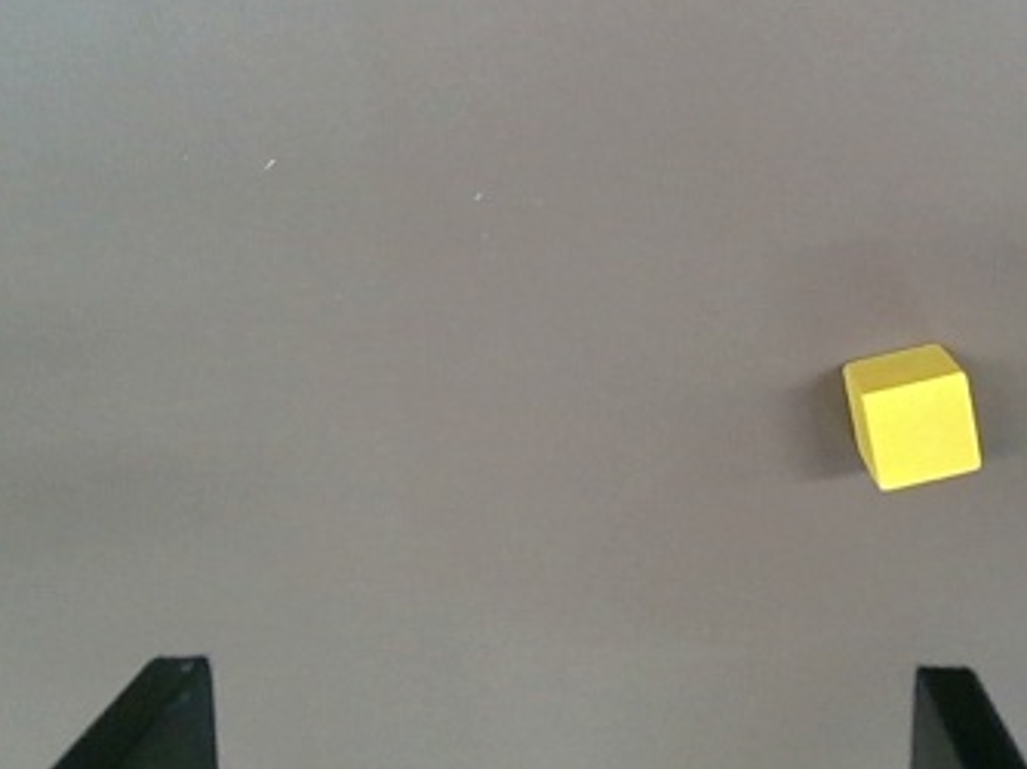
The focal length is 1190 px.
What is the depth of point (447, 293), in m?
0.578
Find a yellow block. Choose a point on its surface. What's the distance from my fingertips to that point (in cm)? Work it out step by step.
Where the fingertips would meet: at (575, 696), depth ≈ 16.4 cm
Yellow block: at (914, 429), depth ≈ 54.9 cm
Forward = object depth − fingertip depth = 54.9 − 16.4 = 38.5 cm
Right of the fingertips ≈ 13.1 cm
Down from the fingertips ≈ 1.7 cm
Distance = √(forward² + right² + down²) = √(38.5² + 13.1² + 1.7²) = 40.7 cm
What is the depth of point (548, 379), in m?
0.590
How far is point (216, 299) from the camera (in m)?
0.576
